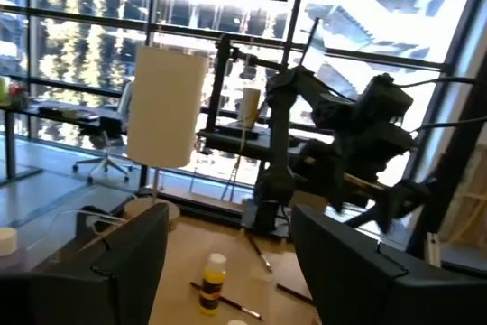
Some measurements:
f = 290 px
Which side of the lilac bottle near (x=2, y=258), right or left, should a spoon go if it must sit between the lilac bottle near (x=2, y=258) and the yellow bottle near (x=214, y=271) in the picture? Right.
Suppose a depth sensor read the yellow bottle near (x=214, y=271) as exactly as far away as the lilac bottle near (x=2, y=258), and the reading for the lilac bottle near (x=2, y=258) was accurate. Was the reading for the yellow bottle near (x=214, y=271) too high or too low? Too low.
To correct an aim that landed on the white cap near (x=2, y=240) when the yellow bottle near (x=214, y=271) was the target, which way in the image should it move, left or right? Right.
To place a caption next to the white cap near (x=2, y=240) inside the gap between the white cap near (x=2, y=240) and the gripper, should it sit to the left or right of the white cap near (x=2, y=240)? Right.
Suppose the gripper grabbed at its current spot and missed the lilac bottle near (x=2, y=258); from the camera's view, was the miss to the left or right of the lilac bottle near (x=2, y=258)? Right.
